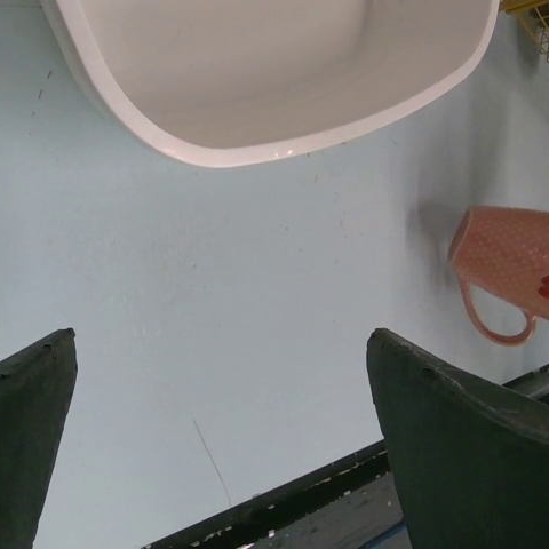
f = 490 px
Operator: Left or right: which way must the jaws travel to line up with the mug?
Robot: Right.
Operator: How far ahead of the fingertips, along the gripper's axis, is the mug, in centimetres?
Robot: 15.8 cm.
